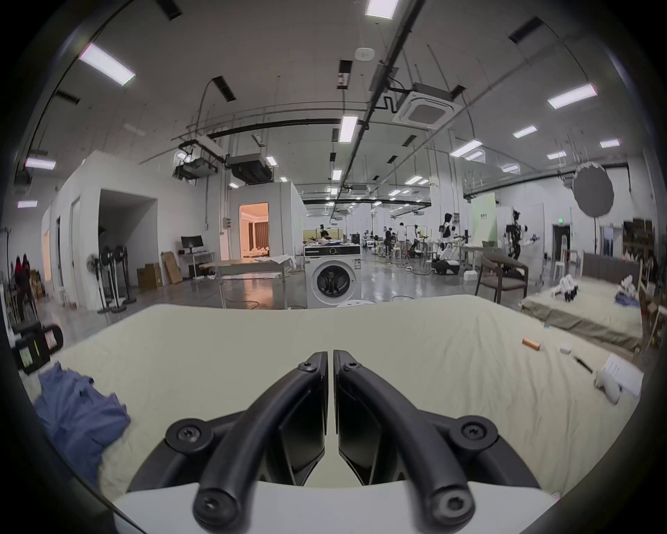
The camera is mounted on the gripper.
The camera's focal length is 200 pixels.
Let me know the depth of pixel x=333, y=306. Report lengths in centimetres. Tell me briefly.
The range from the camera to pixel x=333, y=306 is 200.5 centimetres.
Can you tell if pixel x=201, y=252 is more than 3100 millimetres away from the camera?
yes
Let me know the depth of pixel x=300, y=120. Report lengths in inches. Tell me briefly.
Pixel x=300, y=120 appears at a camera distance of 143.5 inches.
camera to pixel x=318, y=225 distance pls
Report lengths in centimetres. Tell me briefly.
From the viewpoint of this photo, pixel x=318, y=225 is 783.9 centimetres away.
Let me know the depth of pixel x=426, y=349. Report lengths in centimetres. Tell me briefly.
The distance between the lens and pixel x=426, y=349 is 51.8 centimetres.
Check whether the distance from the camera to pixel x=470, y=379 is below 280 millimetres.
no
